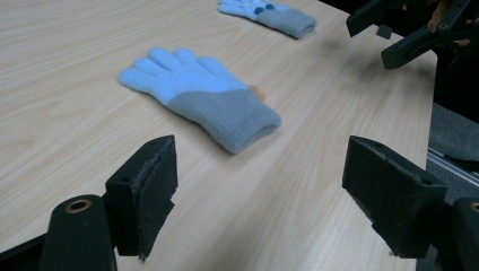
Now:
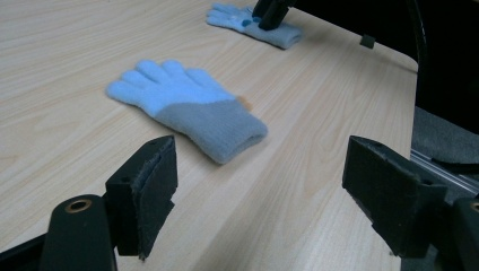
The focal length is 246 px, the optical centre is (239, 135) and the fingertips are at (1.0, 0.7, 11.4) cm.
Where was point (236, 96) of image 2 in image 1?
[249, 85]
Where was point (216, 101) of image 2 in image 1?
[228, 90]
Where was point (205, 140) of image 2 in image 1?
[217, 129]
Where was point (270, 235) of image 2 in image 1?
[283, 226]
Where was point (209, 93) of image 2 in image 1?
[222, 82]
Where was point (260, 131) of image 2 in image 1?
[273, 121]
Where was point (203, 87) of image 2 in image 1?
[216, 76]
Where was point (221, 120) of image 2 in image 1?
[234, 110]
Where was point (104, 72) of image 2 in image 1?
[116, 60]
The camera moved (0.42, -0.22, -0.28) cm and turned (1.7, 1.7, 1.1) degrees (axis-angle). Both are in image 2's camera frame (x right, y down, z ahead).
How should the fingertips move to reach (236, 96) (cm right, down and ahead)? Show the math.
In image 1: (249, 85)
Lens distortion: small
Corrected for the turn = (249, 85) rotated by (-1.7, -1.7, -1.1) degrees = (241, 92)
Shift in x = 241 - 236 = 5 px, too small to triangulate
Estimated depth ~ 23.3 cm
Right of the camera = (x - centre x) * depth / focal length = (236 - 239) * 23.3 / 246 = -0.3 cm
Down from the camera = (y - centre y) * depth / focal length = (96 - 135) * 23.3 / 246 = -3.7 cm
From the fingertips = (right, down, depth) - fingertips = (-0.3, -3.7, 23.3) - (1.0, 0.7, 11.4) = (-1.3, -4.4, 11.9) cm
Is that point where the fingertips would close? no
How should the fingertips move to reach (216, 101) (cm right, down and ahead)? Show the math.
In image 1: (228, 90)
Lens distortion: small
Corrected for the turn = (228, 90) rotated by (-1.7, -1.7, -1.1) degrees = (220, 98)
Shift in x = 220 - 216 = 4 px, too small to triangulate
Estimated depth ~ 20.8 cm
Right of the camera = (x - centre x) * depth / focal length = (216 - 239) * 20.8 / 246 = -1.9 cm
Down from the camera = (y - centre y) * depth / focal length = (101 - 135) * 20.8 / 246 = -2.9 cm
From the fingertips = (right, down, depth) - fingertips = (-1.9, -2.9, 20.8) - (1.0, 0.7, 11.4) = (-2.9, -3.6, 9.4) cm
Is that point where the fingertips would close? no
